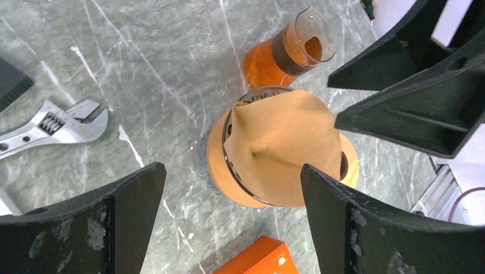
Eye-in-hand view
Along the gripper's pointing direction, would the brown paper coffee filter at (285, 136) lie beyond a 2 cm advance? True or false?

true

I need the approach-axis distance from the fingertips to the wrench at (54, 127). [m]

~0.103 m

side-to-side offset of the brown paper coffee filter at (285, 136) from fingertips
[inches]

right: 1.5 in

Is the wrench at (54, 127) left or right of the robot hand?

left

